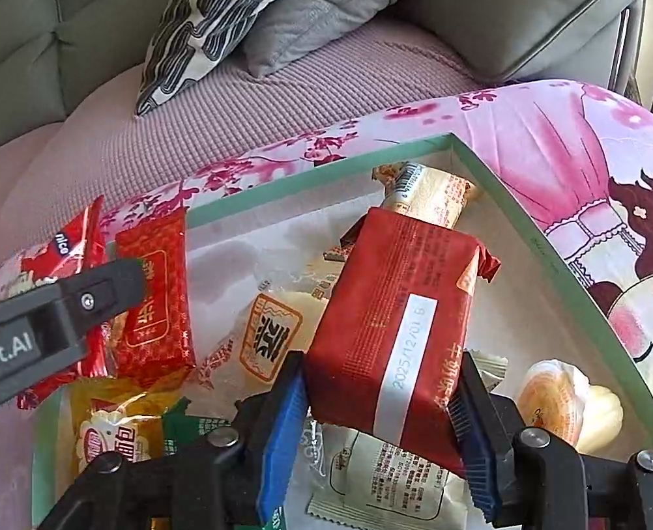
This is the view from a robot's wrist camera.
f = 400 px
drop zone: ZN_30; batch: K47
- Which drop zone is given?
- The drop zone is ZN_30.
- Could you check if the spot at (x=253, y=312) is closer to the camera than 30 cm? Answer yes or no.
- Yes.
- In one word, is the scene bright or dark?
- Bright
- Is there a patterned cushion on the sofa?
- Yes, a black-and-white one.
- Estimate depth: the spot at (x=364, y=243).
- 12.3 cm.
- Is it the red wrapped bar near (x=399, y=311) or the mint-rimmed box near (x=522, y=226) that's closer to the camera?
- The red wrapped bar.
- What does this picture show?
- A gripper holds a red wrapped package above a shallow green-rimmed box of packaged snacks, on a pink printed cloth in front of a sofa.
